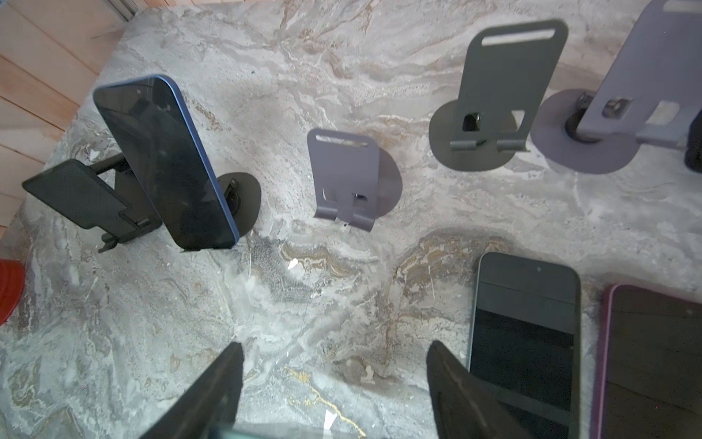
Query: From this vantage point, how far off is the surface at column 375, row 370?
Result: 214 mm.
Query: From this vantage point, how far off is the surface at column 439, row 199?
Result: 245 mm.
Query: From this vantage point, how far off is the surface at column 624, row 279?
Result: 195 mm.
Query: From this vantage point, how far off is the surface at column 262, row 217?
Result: 286 mm.
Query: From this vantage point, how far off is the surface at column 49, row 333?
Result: 305 mm.
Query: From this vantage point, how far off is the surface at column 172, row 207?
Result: 235 mm.
